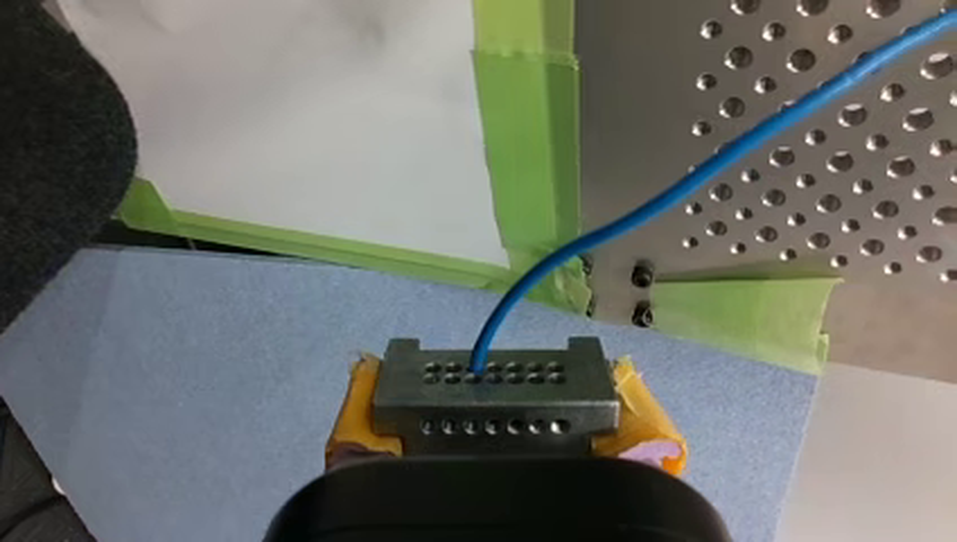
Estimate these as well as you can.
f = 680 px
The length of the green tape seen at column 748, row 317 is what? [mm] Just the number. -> 77
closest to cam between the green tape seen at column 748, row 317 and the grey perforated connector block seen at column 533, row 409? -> grey perforated connector block
